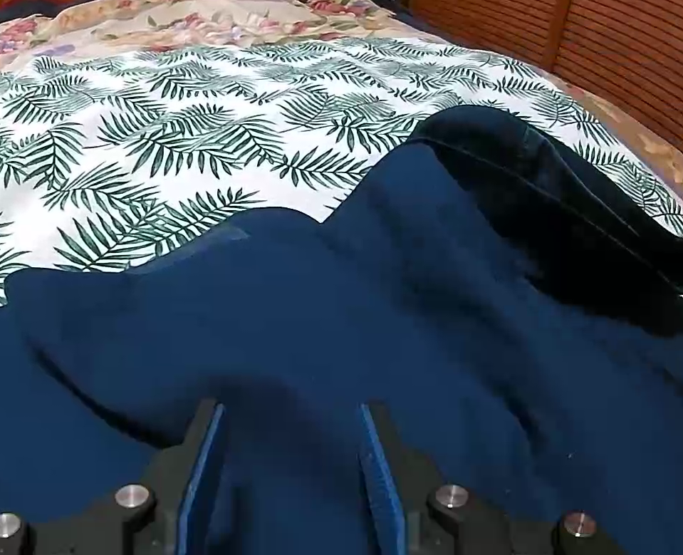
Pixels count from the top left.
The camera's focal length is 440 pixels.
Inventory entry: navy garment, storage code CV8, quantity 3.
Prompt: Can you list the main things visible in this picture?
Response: There is a dark blue piece of clothing or cloth, a white cover with green leaves, some floral fabric, slatted brown wood and a pair of gripper jaws.

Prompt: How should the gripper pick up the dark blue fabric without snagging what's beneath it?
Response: Pinch a raised fold of the blue fabric and lift it slowly, keeping the jaws clear of the cover below.

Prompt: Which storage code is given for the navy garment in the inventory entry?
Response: The storage code is CV8.

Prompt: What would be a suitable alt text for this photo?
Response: A gripper reaches toward rumpled navy fabric lying on a leaf-patterned bed cover.

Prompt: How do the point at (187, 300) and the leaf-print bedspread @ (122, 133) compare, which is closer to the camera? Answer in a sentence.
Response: Between the leaf-print bedspread @ (122, 133) and the point at (187, 300), the nearer to the camera turns out to be the point at (187, 300).

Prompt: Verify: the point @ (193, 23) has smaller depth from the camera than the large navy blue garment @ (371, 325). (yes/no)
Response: no

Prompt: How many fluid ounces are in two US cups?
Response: 16 fluid ounces

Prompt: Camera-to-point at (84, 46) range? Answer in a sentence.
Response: Relative to the camera, the point at (84, 46) sits at a depth of 72.8 centimetres.

